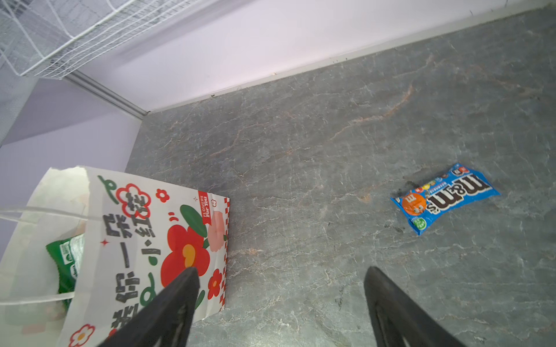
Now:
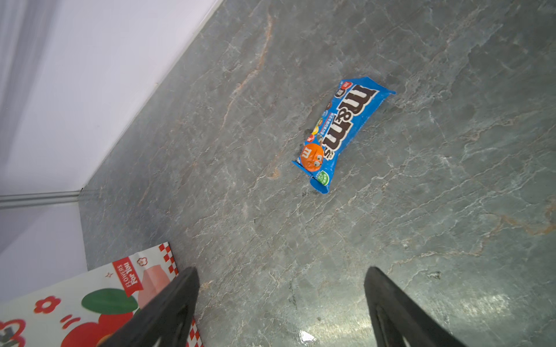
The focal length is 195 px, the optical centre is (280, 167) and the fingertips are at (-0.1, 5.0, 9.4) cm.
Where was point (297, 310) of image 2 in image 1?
[340, 312]
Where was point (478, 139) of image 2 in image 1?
[553, 260]
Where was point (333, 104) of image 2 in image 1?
[449, 177]
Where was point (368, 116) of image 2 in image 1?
[475, 200]
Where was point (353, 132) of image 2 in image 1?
[460, 204]
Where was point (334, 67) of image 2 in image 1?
[453, 151]
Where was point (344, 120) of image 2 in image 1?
[458, 193]
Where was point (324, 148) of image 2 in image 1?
[428, 203]
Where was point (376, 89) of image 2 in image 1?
[490, 185]
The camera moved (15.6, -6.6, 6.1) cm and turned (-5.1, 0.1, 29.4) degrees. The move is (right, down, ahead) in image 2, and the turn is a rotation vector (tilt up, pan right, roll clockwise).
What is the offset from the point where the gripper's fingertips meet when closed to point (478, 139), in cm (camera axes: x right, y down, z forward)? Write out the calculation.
Match in image 1: (553, 260)
Lens distortion: small
Without the rotation = (553, 260) rotated by (5.1, -0.1, -29.4) degrees = (557, 98)
Parallax in x = 557 - 478 = 79 px
Pixels from centre = 557 - 280 = 277 px
Depth = (focal length * move right - pixels from centre * move ahead) / parallax = (195 * 15.6 - 277 * 6.1) / 79 = (3042 - 1689.7) / 79 = 1352.3 / 79 = 17.1 cm
Right of the camera ≈ 17.4 cm
Down from the camera ≈ -2.3 cm
Offset = (right, down, depth) - fingertips = (17.4, -2.3, 17.1) - (-0.1, 5.0, 9.4) = (17.5, -7.3, 7.7) cm
Between the fingers? no
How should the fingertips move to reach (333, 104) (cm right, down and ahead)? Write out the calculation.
Match in image 1: (449, 177)
Lens distortion: small
Without the rotation = (449, 177) rotated by (5.1, -0.1, -29.4) degrees = (430, 75)
Parallax in x = 430 - 333 = 97 px
Pixels from centre = 430 - 280 = 150 px
Depth = (focal length * move right - pixels from centre * move ahead) / parallax = (195 * 15.6 - 150 * 6.1) / 97 = (3042 - 915) / 97 = 2127 / 97 = 21.9 cm
Right of the camera ≈ 5.9 cm
Down from the camera ≈ -6.6 cm
Offset = (right, down, depth) - fingertips = (5.9, -6.6, 21.9) - (-0.1, 5.0, 9.4) = (6.0, -11.6, 12.5) cm
Between the fingers? no
